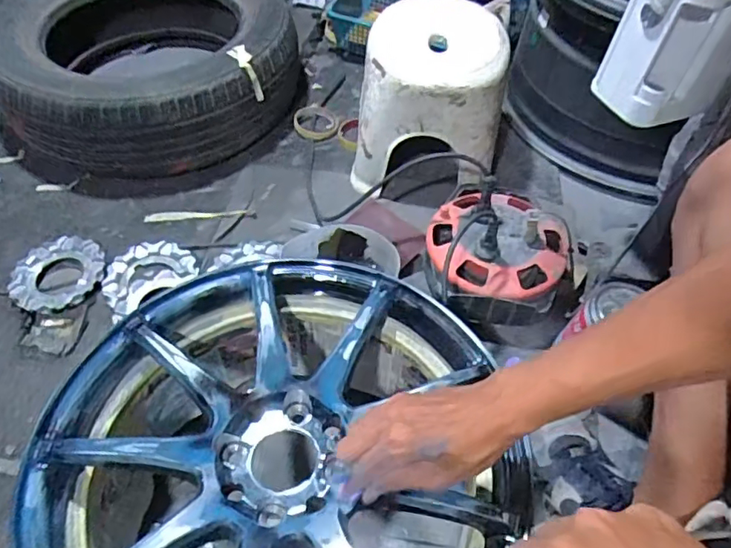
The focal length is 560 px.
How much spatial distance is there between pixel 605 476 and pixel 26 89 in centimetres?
95.9

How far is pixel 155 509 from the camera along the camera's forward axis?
0.646 meters

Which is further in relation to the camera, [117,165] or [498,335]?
[117,165]

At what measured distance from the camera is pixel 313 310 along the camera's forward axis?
0.649 m

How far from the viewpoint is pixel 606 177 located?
0.991 metres

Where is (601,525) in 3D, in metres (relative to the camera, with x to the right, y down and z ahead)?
(0.095, 0.101, 0.226)

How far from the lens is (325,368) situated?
56.2cm

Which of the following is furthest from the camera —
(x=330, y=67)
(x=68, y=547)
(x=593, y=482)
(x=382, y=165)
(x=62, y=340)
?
(x=330, y=67)

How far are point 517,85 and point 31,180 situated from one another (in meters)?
0.904

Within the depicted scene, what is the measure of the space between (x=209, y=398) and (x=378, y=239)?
14.46 inches

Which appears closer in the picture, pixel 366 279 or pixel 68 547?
pixel 68 547

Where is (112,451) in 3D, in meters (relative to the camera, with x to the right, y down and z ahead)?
(-0.217, 0.153, 0.481)

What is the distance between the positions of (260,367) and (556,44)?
2.454ft

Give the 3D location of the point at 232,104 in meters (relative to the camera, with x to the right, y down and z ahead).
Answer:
(-0.218, -0.278, 0.919)

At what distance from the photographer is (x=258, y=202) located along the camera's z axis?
958 mm

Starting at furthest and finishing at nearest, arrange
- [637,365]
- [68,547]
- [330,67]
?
[330,67]
[68,547]
[637,365]

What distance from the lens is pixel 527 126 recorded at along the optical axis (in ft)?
3.500

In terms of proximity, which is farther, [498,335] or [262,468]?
[498,335]

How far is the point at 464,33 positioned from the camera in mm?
888

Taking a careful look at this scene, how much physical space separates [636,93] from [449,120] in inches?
11.27

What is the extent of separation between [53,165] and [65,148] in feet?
0.310

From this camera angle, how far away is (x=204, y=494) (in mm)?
480

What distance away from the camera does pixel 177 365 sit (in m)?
0.544
